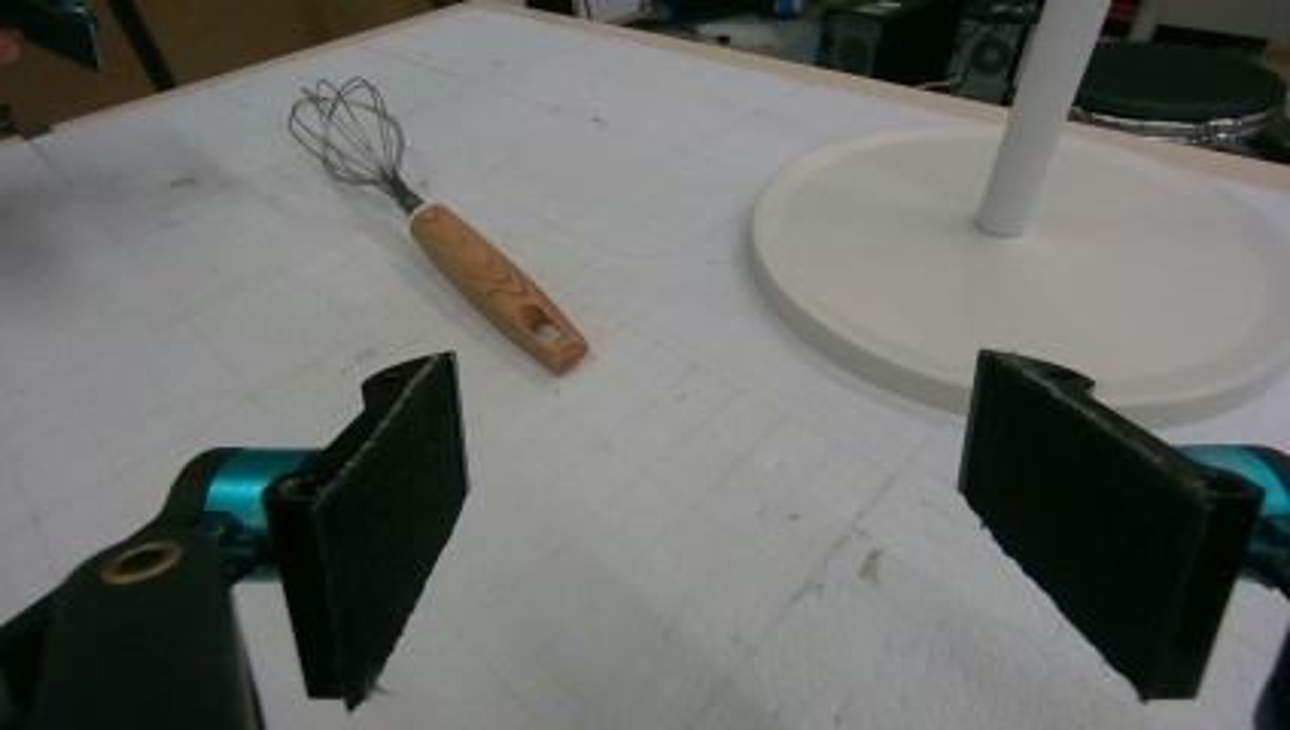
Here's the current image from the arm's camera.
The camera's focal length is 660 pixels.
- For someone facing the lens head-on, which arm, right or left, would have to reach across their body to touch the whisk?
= left
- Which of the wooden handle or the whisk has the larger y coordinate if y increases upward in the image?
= the whisk
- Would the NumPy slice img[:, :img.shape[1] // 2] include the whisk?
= yes
